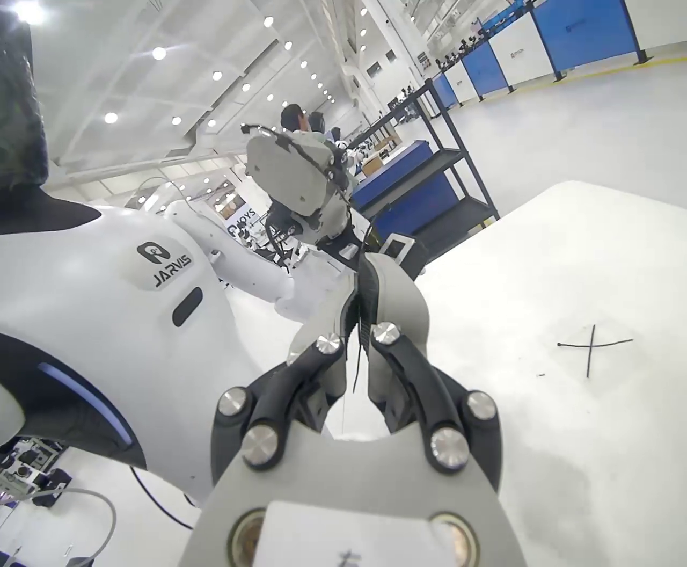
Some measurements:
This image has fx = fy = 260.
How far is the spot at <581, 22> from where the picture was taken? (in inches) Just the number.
102.1
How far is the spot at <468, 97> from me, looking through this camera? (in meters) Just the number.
5.511
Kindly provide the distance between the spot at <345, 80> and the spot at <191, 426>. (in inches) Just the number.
292.8
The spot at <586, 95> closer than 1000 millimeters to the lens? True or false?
False
